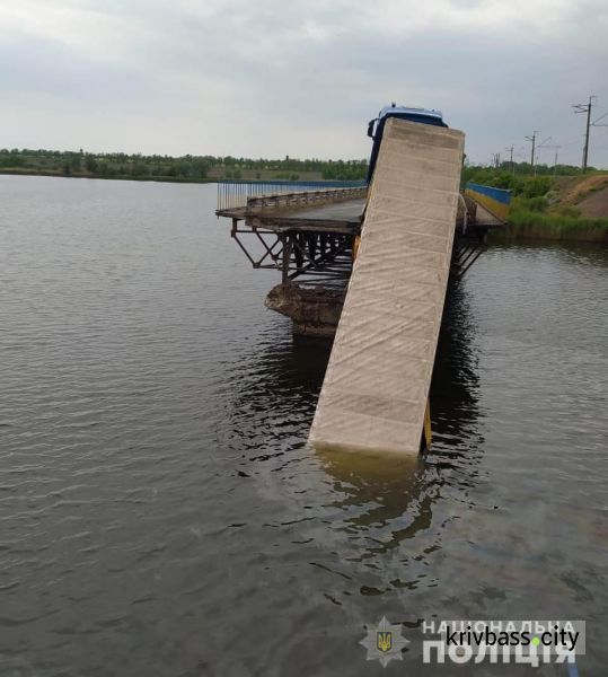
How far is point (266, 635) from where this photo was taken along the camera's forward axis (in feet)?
34.2

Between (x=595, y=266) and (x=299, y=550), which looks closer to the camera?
(x=299, y=550)

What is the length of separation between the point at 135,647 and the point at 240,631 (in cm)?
176

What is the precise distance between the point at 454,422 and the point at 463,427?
46cm

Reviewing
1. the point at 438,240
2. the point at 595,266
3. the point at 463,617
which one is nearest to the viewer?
the point at 463,617

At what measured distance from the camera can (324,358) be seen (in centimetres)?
2656

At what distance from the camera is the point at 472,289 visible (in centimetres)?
4584

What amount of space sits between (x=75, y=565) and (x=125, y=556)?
98 cm

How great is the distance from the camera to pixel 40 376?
2261 cm

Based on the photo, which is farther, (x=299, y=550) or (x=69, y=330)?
(x=69, y=330)

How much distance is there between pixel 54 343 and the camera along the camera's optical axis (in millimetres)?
26672

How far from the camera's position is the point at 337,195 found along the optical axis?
48.9 metres

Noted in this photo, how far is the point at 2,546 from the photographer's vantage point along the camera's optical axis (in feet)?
41.7

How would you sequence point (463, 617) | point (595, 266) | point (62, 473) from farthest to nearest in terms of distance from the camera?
point (595, 266) > point (62, 473) > point (463, 617)

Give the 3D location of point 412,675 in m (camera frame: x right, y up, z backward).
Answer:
(1.76, -5.47, -9.81)

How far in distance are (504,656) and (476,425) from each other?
10346mm

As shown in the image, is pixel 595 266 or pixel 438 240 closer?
pixel 438 240

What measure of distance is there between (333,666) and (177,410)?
38.5 feet

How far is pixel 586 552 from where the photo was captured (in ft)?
43.0

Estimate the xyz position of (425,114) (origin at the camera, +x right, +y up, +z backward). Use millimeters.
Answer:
(5730, 10532, -28422)

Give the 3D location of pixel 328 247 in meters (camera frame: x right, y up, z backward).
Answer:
(2.00, 7.31, -48.62)

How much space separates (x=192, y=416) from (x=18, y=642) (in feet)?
32.7

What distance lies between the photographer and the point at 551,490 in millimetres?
15906
